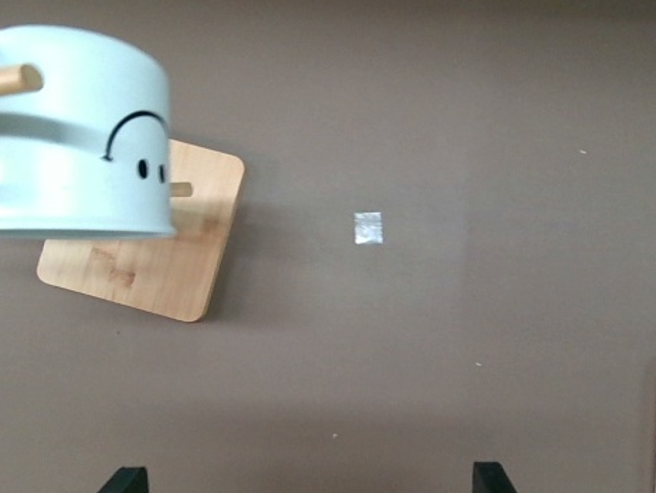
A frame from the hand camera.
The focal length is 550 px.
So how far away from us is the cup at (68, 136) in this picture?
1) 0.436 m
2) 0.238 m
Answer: 2
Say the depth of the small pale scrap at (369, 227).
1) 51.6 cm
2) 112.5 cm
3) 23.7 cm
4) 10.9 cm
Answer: 1
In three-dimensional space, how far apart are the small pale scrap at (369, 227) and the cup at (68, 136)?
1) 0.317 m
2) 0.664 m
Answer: 1
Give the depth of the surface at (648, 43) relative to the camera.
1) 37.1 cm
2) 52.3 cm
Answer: 2
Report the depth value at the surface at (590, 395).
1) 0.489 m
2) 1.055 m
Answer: 1
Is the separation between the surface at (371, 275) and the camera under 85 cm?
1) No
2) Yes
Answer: 2
